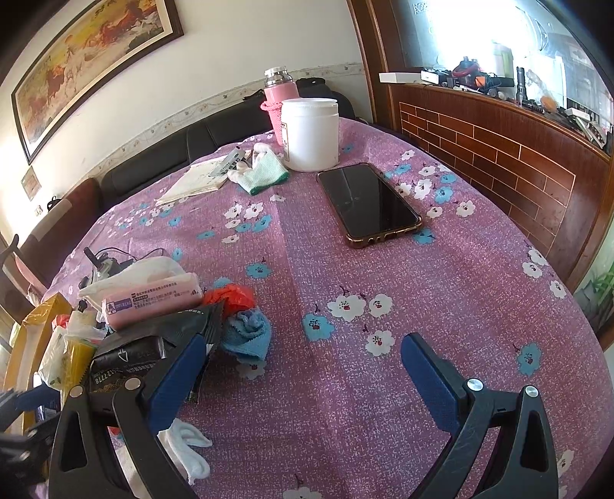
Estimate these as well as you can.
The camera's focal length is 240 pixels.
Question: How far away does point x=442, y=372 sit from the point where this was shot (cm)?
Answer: 6.9 centimetres

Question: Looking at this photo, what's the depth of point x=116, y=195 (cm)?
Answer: 124.6 centimetres

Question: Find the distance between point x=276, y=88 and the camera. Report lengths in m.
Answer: 0.378 metres

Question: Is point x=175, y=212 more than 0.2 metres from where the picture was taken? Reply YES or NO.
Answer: YES

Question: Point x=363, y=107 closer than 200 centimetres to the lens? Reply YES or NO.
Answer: YES

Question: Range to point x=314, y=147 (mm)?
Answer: 302 millimetres

